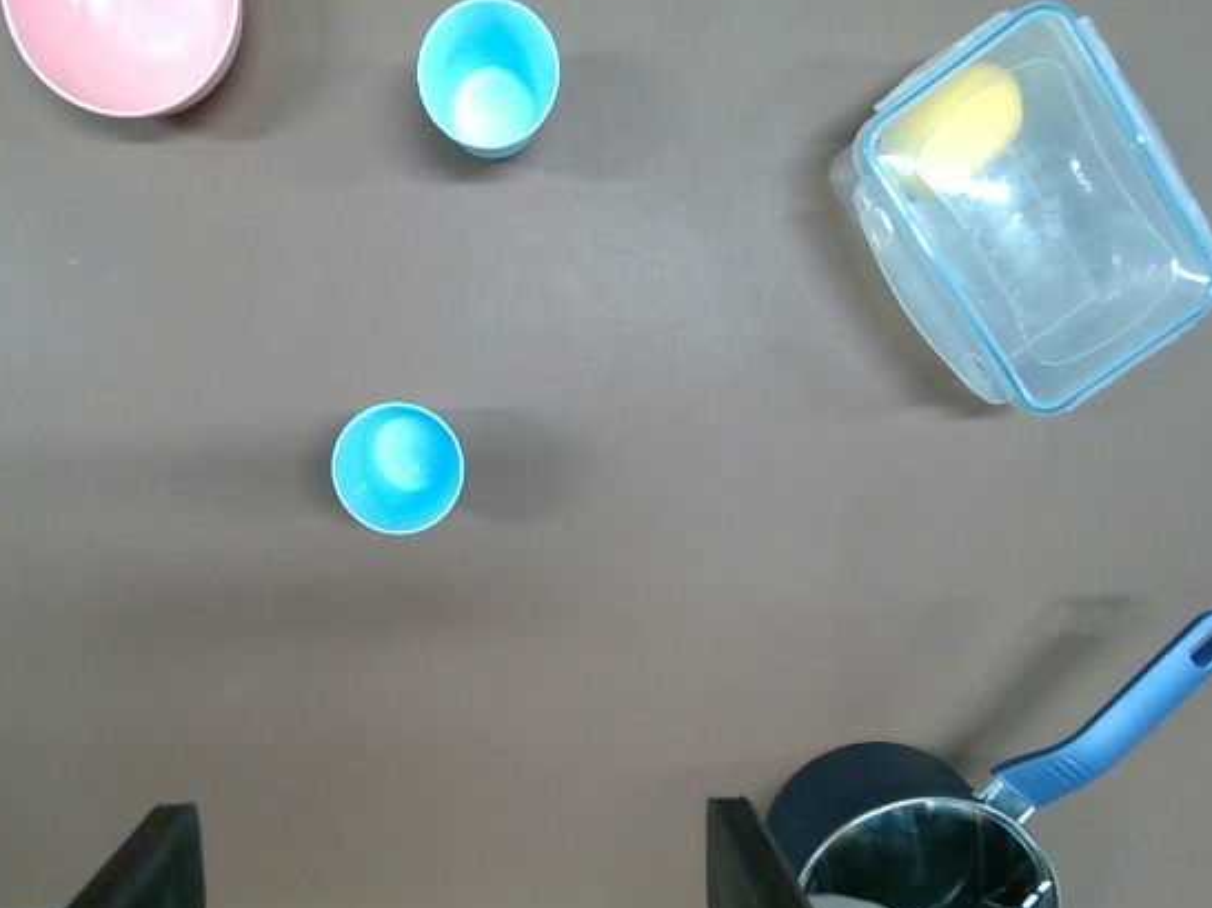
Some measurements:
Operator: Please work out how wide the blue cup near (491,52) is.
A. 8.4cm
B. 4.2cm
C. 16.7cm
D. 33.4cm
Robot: A
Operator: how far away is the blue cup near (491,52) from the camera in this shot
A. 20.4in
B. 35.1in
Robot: A
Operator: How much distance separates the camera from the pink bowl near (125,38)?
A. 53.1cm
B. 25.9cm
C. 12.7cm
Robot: A
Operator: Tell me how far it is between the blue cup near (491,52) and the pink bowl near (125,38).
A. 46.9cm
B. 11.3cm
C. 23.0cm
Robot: C
